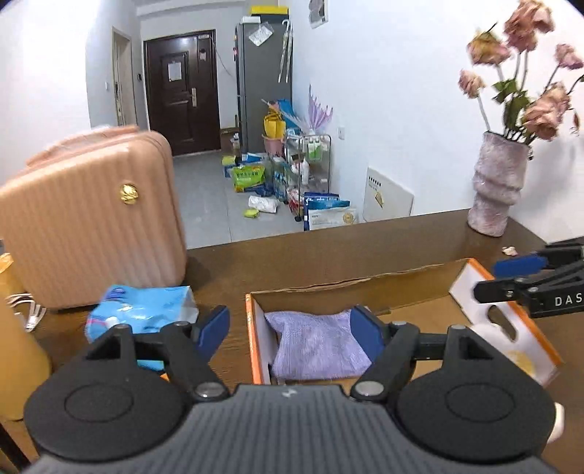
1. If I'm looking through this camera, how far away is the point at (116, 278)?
approx. 33.4 centimetres
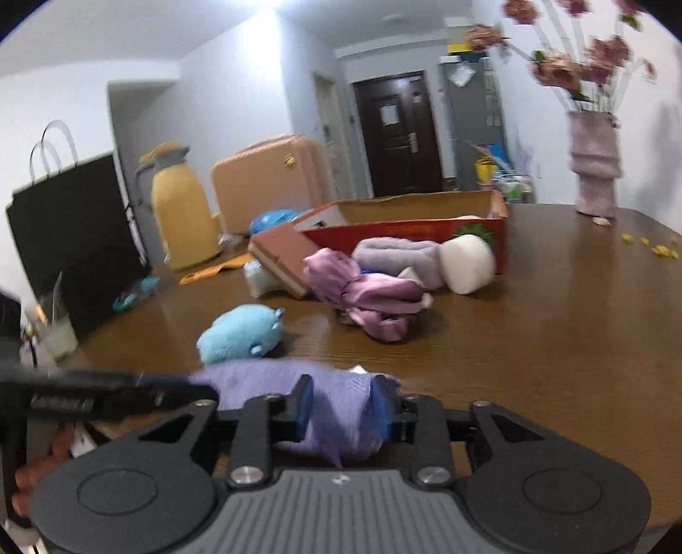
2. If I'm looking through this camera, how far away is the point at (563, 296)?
approx. 28.1 centimetres
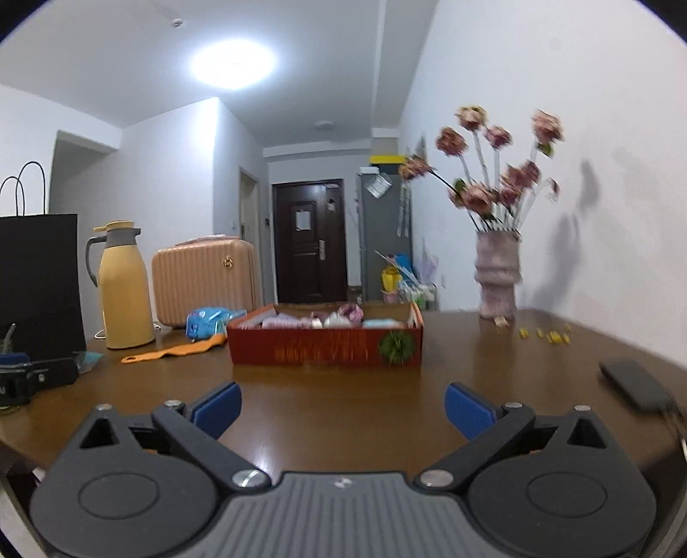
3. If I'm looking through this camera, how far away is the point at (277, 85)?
approx. 264.6 centimetres
